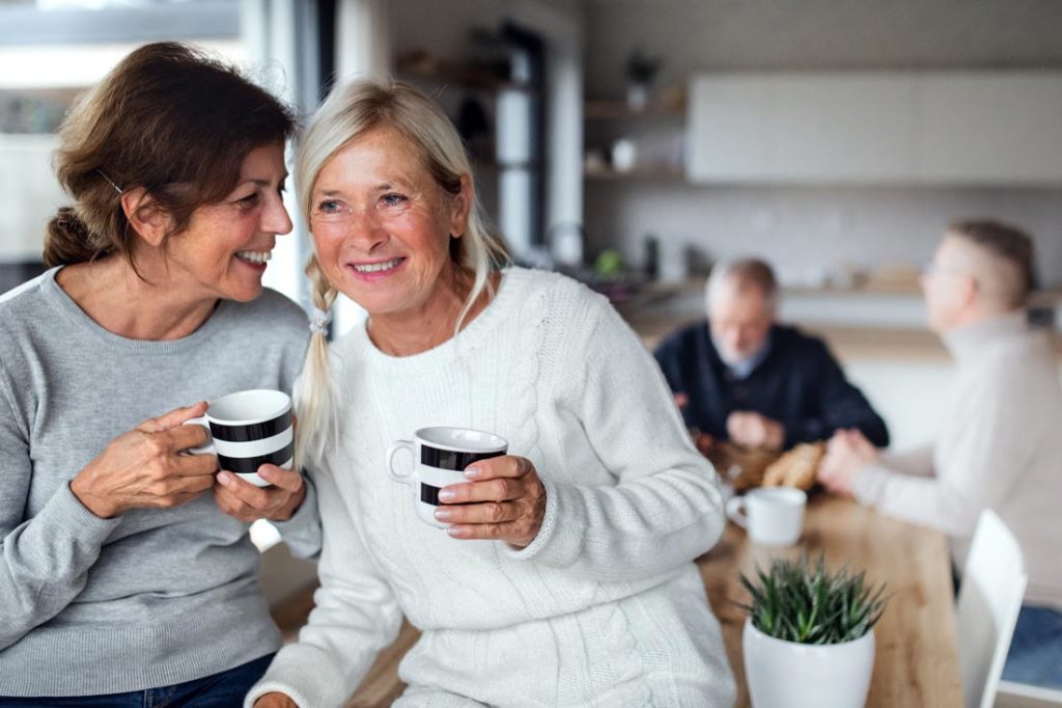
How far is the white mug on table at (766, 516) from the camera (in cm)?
199.2
